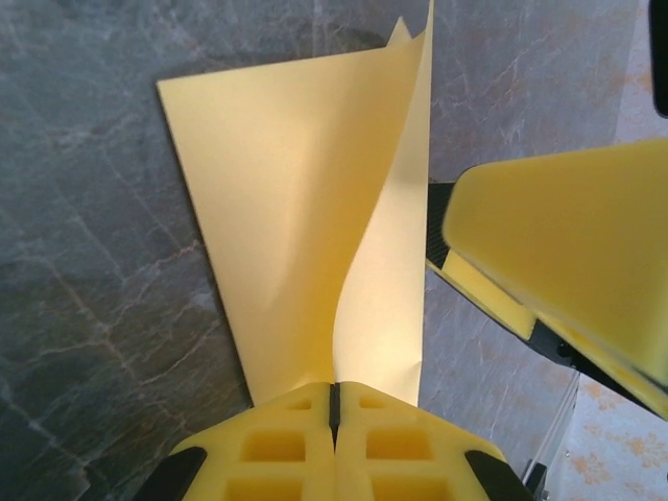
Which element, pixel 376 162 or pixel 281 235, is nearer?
pixel 281 235

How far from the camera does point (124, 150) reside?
6.5 cm

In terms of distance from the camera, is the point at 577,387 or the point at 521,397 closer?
the point at 521,397

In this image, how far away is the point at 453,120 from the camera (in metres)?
0.150

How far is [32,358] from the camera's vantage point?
60 millimetres

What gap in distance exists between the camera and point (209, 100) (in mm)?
74

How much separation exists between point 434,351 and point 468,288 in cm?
5.1

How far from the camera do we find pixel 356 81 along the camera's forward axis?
0.101 meters

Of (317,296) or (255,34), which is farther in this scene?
(317,296)

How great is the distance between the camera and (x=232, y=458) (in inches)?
2.41

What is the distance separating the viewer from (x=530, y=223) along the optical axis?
66mm

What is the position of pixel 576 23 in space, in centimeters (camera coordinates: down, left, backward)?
(-14.2, -15.4, -25.3)

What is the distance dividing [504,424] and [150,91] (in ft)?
1.040

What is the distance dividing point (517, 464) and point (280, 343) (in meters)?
0.366

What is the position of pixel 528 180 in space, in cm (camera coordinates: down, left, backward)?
(-1.2, -3.3, -6.7)

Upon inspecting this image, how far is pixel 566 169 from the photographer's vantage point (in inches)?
2.50

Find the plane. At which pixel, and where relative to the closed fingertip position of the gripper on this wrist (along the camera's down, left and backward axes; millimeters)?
(302,208), offset (-45, 7, -1)
